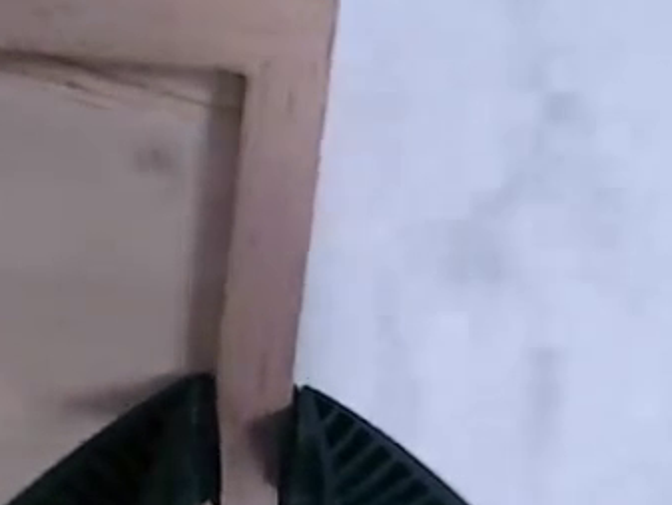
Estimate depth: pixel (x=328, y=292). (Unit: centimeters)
14.5cm
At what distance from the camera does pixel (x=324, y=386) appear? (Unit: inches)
5.8in
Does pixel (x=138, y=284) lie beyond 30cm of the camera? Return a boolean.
False
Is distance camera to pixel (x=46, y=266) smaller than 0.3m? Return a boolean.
True
